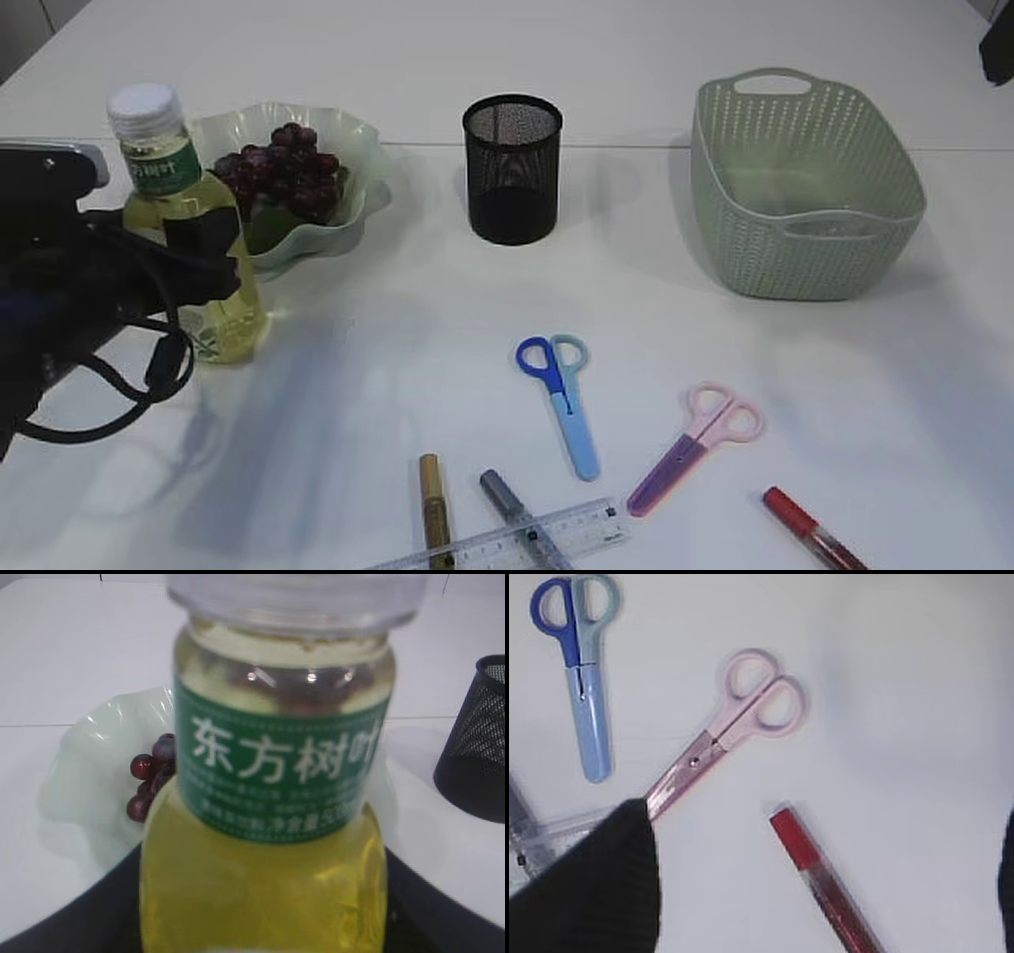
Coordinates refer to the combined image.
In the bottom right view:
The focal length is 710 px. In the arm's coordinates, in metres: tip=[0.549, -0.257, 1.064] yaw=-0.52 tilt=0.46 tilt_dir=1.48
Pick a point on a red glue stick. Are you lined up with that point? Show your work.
Red glue stick: pixel (844, 920)
Where the gripper would land: (916, 708)
Offset right in the picture ≈ -0.037 m
Offset up in the picture ≈ -0.111 m
Picture right, in the arm's axes = (cos(yaw), sin(yaw)) = (cos(-0.52), sin(-0.52)) = (0.868, -0.497)
Picture up, in the arm's axes = (-sin(yaw), cos(yaw)) = (0.497, 0.868)
Move = offset right × picture right + offset up × picture up = -0.037 × (0.868, -0.497) + (-0.111) × (0.497, 0.868) = (-0.087, -0.078) m
Target = tip + move = (0.549, -0.257) + (-0.087, -0.078) = (0.462, -0.335) m
Length of the move = √((-0.087)² + (-0.078)²) = 0.117 m
Lined up (within 0.02 m)? 0.117 ≥ 0.02, so no
